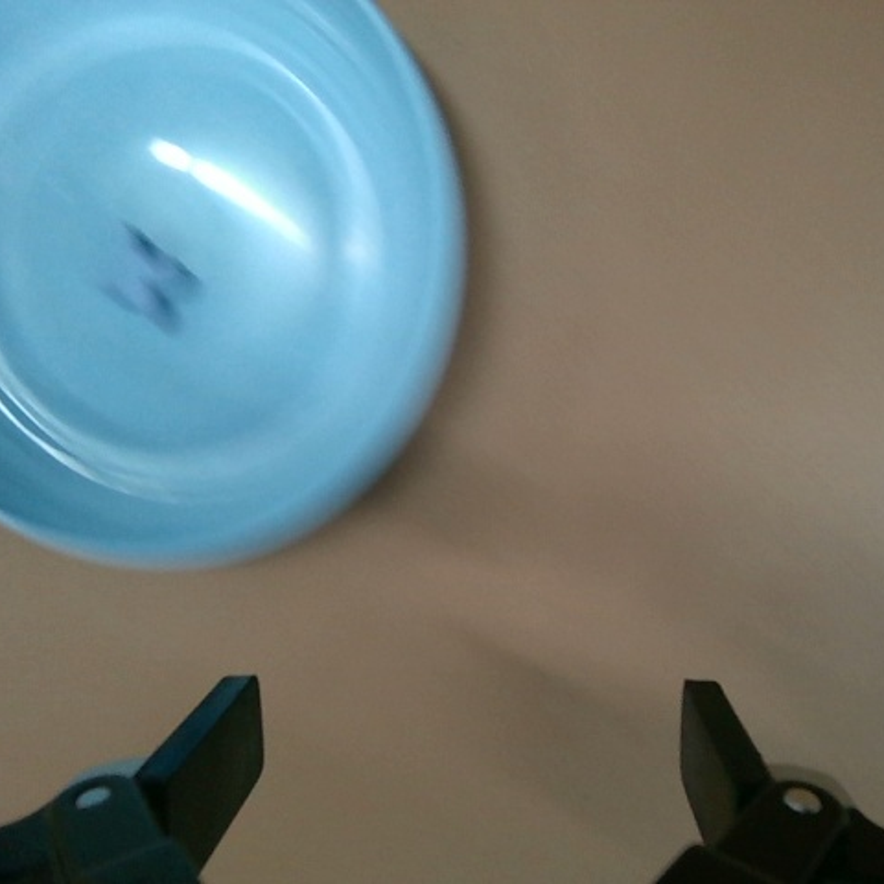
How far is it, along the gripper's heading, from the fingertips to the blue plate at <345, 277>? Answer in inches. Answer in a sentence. Counting only the direction the gripper points, the blue plate at <345, 277> is ahead of the jaw tips by 2.8 inches.
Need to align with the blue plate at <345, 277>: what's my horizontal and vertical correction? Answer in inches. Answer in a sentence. For a straight-on approach to the blue plate at <345, 277>, shift the end effector 1.7 inches left and 4.4 inches up.
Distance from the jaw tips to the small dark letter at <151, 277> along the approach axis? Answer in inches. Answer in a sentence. The fingertips would draw level with the small dark letter at <151, 277> after a forward move of 3.0 inches.
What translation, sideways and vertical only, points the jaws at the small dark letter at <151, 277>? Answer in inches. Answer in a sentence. To aim the arm at the small dark letter at <151, 277>, jog it 4.3 inches left and 4.4 inches up.
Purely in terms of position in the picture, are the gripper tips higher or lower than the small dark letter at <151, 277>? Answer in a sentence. In the picture, the gripper tips appear lower than the small dark letter at <151, 277>.
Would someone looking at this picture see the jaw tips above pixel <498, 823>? Yes.
